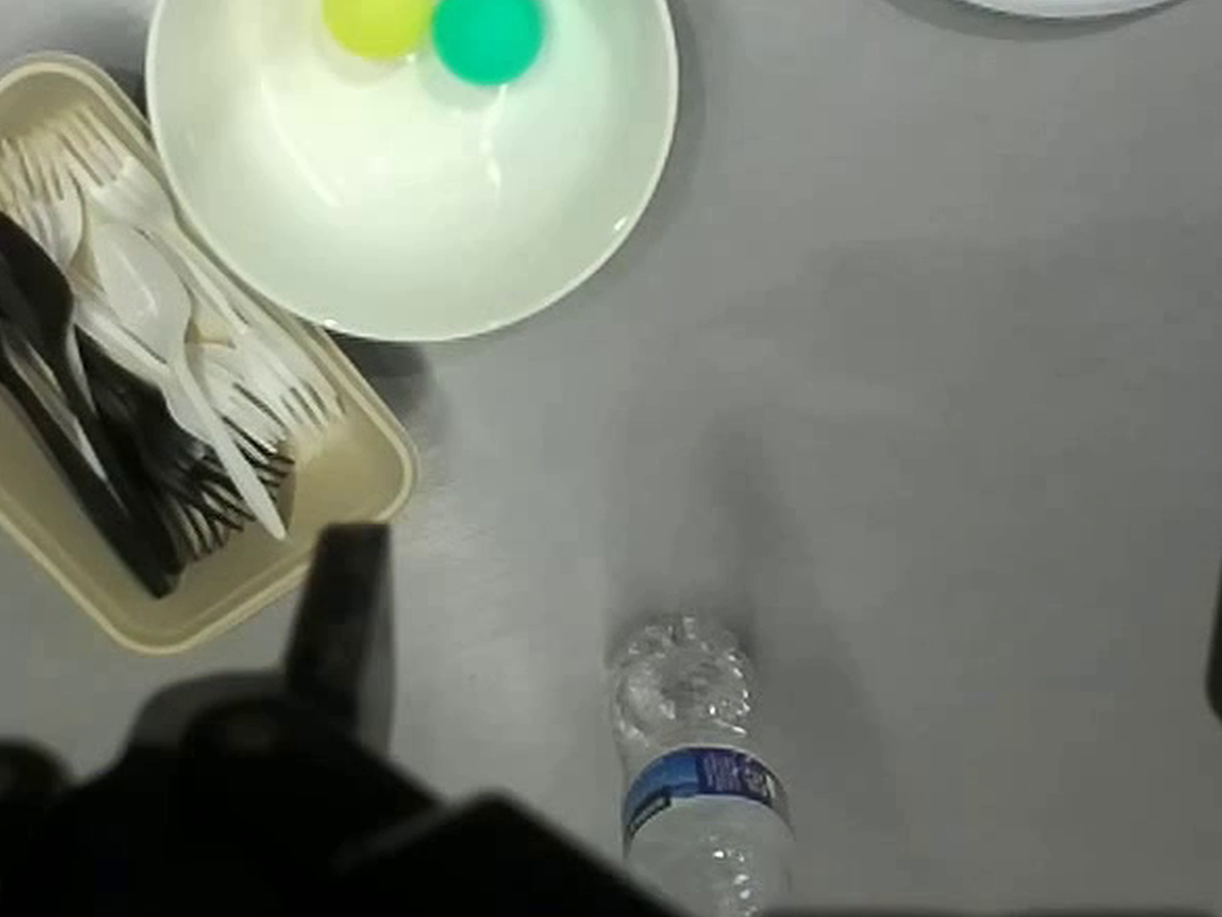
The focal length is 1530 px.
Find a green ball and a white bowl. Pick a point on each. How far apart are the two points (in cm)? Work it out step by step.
Green ball: at (489, 11), depth ≈ 53.0 cm
White bowl: at (406, 199), depth ≈ 57.9 cm
Difference in the image plane ≈ 6.7 cm
Depth difference = 57.9 - 53.0 = 4.9 cm
Straight-line distance = √(difference in the image plane² + depth difference²) = √(6.7² + 4.9²) = 8.3 cm
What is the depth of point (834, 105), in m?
0.590
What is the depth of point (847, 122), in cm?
59.2
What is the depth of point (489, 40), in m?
0.533
